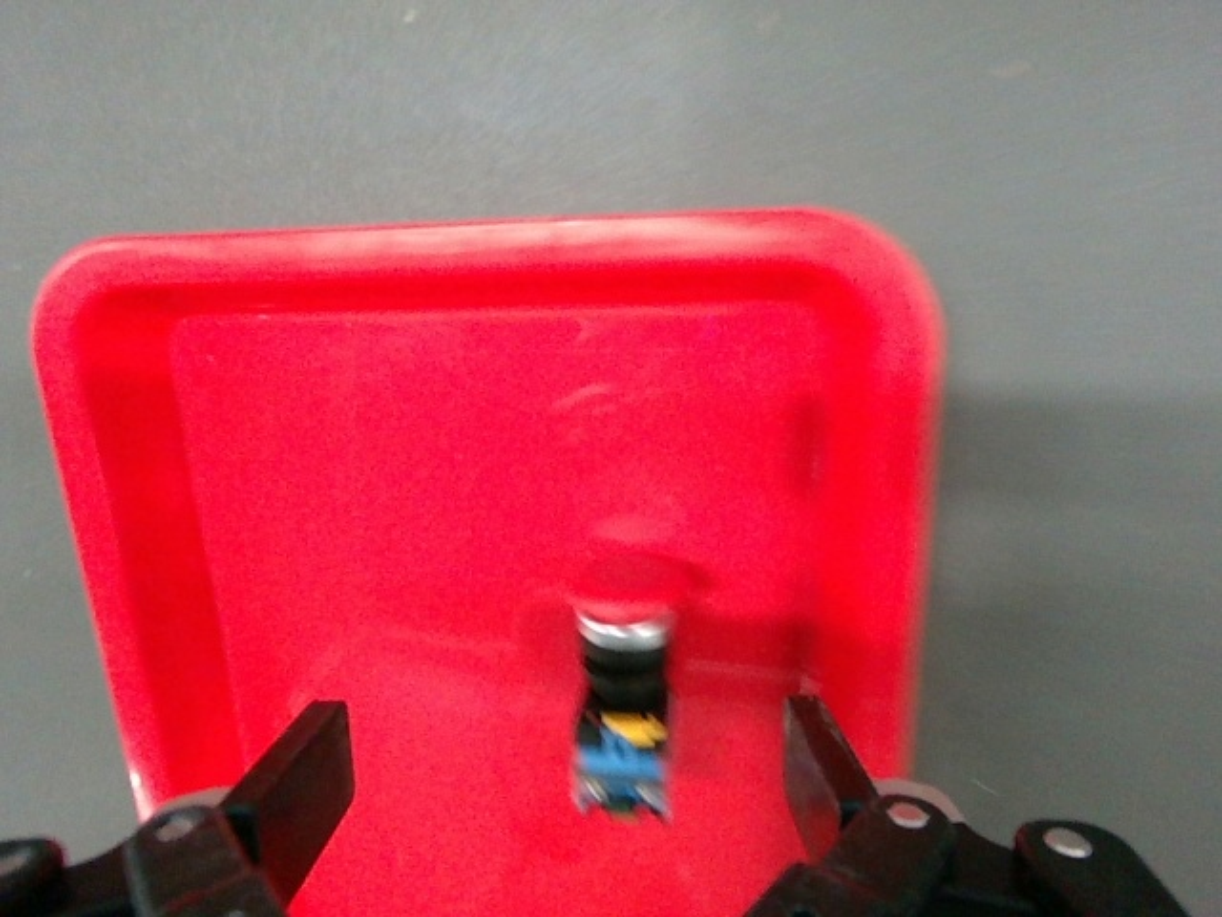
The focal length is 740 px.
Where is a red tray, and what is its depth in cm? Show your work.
Pixel: (350, 449)
Edges: (88, 589), (924, 555)
Apparent size = sqrt((924 - 88)**2 + (589 - 555)**2) = 837 px
Physical size ~ 26.9 cm
Depth = focal length * physical size / apparent size = 740 * 26.9 / 837 = 23.8 cm
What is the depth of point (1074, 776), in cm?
24.5
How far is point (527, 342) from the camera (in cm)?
23.2
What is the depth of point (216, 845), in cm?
10.2
